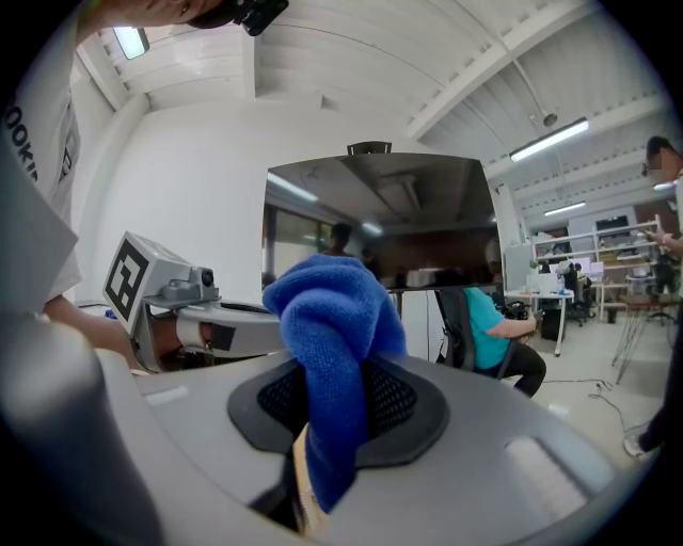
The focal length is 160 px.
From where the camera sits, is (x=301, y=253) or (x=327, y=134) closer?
(x=301, y=253)

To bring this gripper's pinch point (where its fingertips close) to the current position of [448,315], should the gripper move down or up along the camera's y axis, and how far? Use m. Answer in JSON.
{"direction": "down", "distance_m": 0.270}

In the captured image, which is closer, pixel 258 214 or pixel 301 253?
pixel 301 253

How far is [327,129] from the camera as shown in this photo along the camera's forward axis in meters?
1.33

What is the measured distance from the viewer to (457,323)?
2.887 ft

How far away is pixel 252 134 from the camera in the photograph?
1110mm

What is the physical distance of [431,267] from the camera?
681 millimetres

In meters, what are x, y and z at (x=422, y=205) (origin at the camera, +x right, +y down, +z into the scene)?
(0.381, -0.305, 0.697)

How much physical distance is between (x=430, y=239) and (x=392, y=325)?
0.72m

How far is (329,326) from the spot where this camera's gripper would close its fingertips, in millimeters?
40

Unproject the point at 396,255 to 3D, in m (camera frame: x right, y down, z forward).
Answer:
(0.242, -0.060, 0.701)

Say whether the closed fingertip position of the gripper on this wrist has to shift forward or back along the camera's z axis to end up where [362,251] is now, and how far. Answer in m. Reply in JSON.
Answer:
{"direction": "forward", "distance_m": 0.612}

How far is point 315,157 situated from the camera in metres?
1.28

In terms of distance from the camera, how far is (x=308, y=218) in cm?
75.5

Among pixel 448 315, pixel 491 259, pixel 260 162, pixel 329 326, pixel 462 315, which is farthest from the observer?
pixel 260 162

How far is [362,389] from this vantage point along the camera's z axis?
7.7cm

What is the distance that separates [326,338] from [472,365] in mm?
1206

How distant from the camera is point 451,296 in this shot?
910mm

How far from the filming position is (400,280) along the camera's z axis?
694 millimetres

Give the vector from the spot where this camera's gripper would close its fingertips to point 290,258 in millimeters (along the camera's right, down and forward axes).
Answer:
(-244, -102, 648)

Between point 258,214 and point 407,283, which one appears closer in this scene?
point 407,283

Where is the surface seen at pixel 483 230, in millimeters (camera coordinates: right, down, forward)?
(713, -191, 647)

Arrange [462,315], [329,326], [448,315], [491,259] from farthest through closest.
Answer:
[448,315], [462,315], [491,259], [329,326]

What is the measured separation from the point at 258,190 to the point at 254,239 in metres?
0.41

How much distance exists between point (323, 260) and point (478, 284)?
0.87 metres

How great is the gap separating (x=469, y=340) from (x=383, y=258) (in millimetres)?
753

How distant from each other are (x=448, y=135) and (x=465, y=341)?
2.52m
